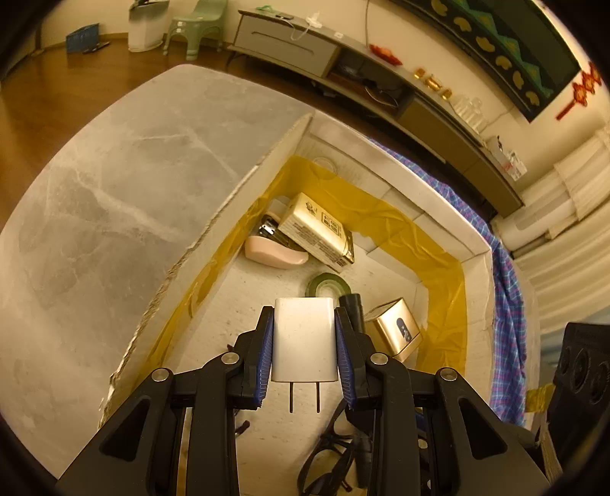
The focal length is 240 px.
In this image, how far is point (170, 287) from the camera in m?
0.079

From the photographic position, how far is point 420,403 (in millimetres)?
64

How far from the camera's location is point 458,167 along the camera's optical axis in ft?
3.925

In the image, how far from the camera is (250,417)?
16.2cm

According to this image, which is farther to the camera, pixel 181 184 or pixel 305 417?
pixel 181 184

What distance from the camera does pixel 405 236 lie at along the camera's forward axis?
227 millimetres

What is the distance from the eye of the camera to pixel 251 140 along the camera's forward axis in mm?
291

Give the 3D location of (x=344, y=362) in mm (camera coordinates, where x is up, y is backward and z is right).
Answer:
(-43, -85, 17)

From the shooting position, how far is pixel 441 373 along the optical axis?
0.213 ft

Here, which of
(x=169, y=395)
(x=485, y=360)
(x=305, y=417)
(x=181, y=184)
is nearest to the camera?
(x=169, y=395)

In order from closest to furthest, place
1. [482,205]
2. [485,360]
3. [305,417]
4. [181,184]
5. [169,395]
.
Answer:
[169,395]
[485,360]
[305,417]
[181,184]
[482,205]

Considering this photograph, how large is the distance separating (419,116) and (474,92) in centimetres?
58.2

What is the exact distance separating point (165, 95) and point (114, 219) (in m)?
0.246

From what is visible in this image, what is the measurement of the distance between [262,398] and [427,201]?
0.627 feet

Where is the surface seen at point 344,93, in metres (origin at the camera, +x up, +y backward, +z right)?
(0.915, -1.111, 0.244)

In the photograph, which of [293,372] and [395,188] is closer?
[293,372]

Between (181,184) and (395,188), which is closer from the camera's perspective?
(395,188)

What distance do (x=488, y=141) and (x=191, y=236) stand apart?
1955mm

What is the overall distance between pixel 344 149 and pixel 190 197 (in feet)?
0.536

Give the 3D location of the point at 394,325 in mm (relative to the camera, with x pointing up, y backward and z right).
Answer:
(-65, -193, 83)

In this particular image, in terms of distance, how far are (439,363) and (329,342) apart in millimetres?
161

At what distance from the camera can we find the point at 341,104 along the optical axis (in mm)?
1324

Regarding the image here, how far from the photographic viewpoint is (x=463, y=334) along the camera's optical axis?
17.7 centimetres
